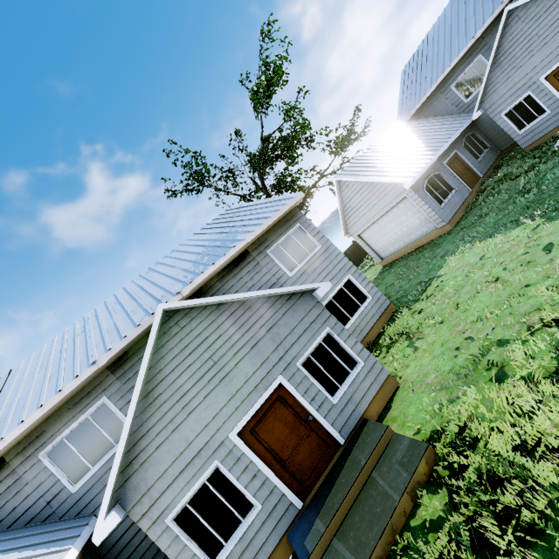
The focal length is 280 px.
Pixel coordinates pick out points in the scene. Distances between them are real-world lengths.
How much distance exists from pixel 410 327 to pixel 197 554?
8383 mm

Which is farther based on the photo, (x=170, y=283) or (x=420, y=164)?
(x=420, y=164)

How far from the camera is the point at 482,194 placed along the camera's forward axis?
1471 cm

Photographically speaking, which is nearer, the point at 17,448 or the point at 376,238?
the point at 17,448

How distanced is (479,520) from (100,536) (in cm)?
615

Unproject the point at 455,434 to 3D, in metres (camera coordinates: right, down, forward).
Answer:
(3.36, 2.96, 5.33)

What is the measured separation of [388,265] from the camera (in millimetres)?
19062

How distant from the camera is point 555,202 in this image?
8773mm

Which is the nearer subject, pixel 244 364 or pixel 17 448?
pixel 244 364

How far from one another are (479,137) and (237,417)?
21.0 m

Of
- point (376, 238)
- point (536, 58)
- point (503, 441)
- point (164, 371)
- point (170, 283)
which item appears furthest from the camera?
point (376, 238)

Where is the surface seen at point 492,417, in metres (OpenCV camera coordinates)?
(3.76, 2.45, 4.94)

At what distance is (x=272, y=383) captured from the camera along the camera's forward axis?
670 cm

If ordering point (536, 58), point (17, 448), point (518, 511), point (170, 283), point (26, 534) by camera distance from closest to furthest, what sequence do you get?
point (518, 511) → point (26, 534) → point (17, 448) → point (170, 283) → point (536, 58)

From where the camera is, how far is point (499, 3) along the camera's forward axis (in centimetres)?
1345

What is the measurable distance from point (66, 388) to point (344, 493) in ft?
24.5

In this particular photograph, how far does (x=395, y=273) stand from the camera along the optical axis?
642 inches

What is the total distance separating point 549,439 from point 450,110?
2045 cm

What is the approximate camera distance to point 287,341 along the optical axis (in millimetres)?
7105

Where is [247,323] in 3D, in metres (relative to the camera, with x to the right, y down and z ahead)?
(-0.80, 1.10, 6.99)

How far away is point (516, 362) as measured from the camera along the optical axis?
214 inches

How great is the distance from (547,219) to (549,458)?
7.66m

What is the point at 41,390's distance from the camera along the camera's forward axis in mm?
8219
